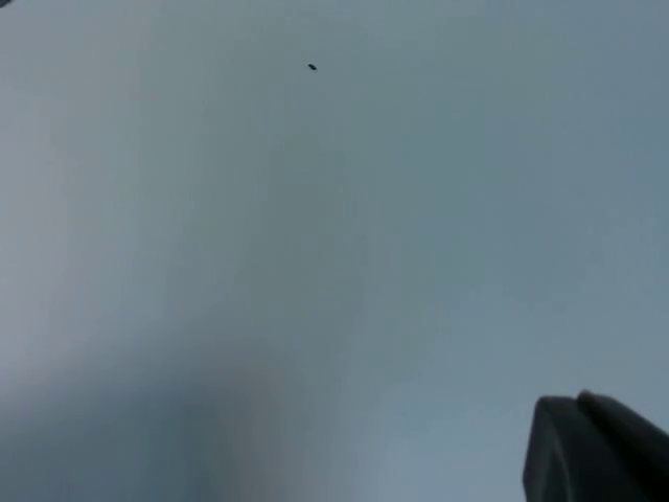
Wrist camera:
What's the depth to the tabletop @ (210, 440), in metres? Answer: The camera is 0.415 m from the tabletop @ (210, 440).
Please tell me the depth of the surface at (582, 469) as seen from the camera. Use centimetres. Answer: Maybe 9.2 cm.
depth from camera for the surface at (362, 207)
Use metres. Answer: I'd estimate 0.429 m.
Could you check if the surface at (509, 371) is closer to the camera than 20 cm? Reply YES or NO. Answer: NO
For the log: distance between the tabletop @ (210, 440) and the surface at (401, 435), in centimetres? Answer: Approximately 12.4 cm.
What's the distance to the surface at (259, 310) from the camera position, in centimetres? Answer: It's about 42.4 cm away.
